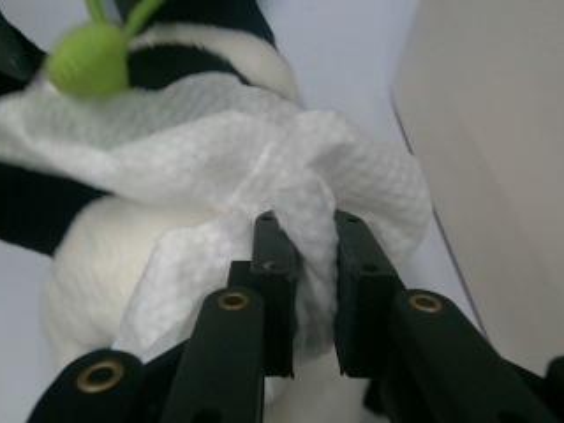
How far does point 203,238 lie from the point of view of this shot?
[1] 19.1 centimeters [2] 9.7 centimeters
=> 2
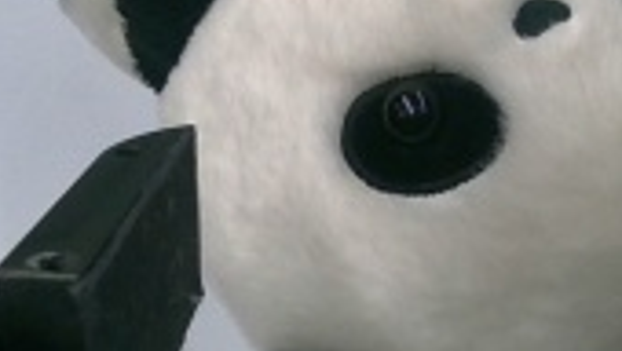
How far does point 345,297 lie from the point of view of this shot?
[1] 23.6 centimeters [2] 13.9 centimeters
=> 2
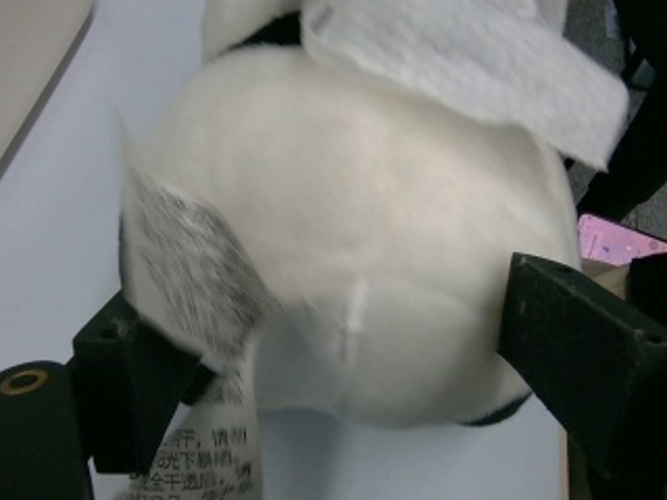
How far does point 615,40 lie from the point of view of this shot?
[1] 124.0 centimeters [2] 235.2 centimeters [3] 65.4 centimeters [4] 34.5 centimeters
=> 1
